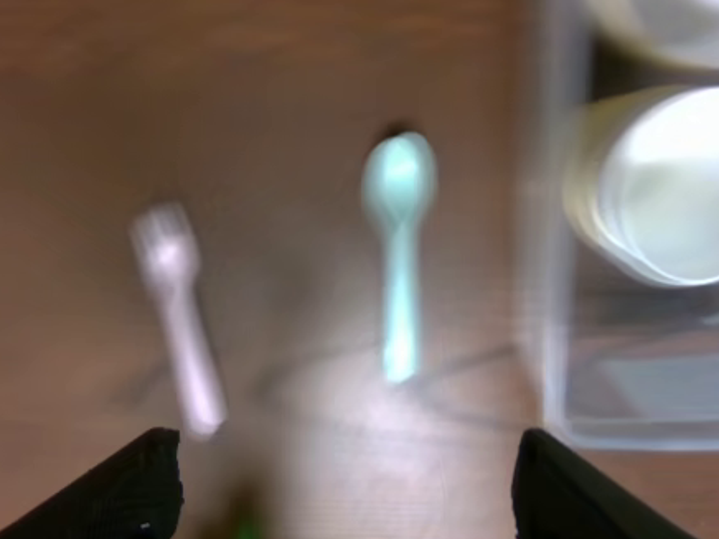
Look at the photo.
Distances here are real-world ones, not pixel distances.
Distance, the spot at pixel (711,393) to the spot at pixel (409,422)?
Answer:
20.7 centimeters.
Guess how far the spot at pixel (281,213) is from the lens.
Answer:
33.3 centimeters.
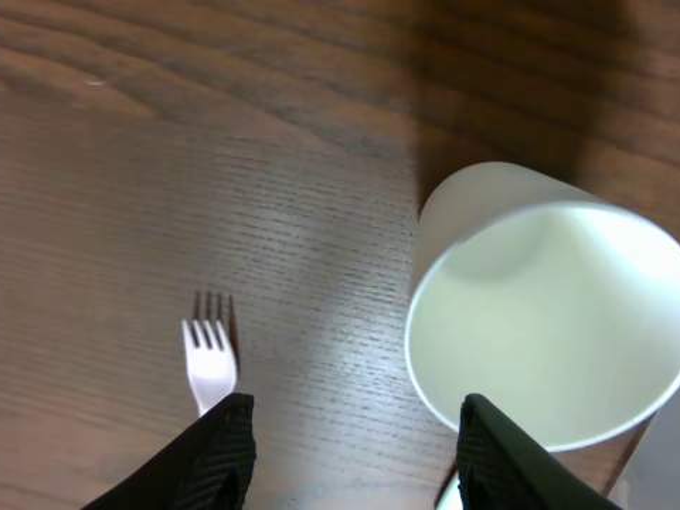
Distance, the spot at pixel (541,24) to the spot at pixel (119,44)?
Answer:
15.6 centimeters.
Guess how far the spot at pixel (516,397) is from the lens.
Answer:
14.3 centimeters.
